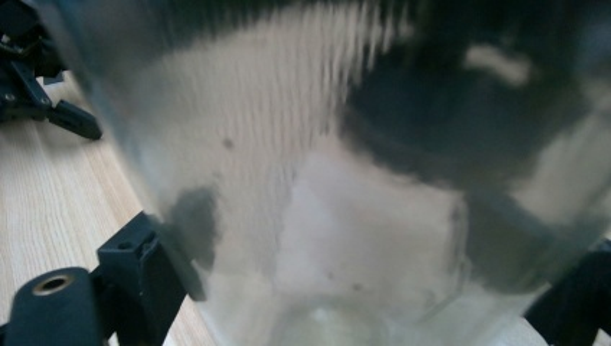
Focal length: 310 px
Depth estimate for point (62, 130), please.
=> That's 30.2 cm.
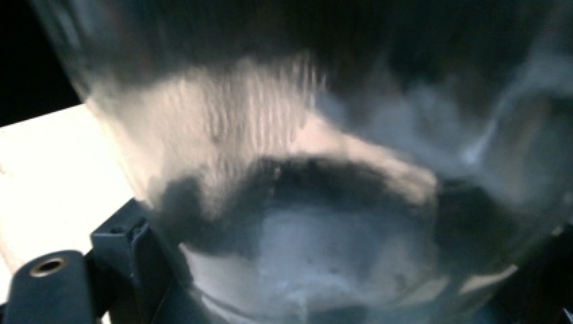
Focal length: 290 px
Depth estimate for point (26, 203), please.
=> That's 25.4 cm.
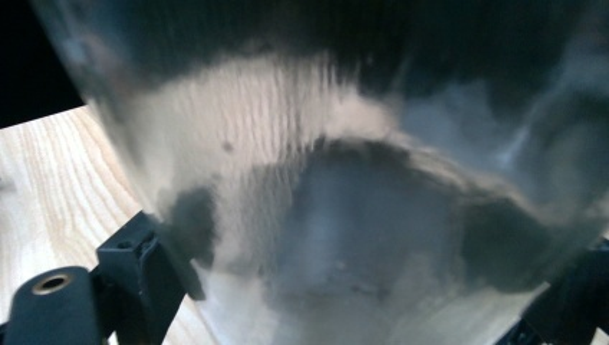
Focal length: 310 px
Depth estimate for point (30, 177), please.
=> That's 31.8 cm.
